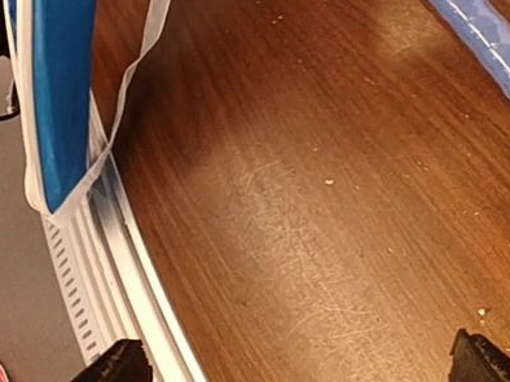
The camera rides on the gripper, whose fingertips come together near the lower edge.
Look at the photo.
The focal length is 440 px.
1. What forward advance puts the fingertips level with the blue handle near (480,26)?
approx. 163 mm
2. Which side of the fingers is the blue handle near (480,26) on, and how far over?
right by 101 mm
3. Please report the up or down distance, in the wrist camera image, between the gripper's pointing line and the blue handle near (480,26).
up by 50 mm
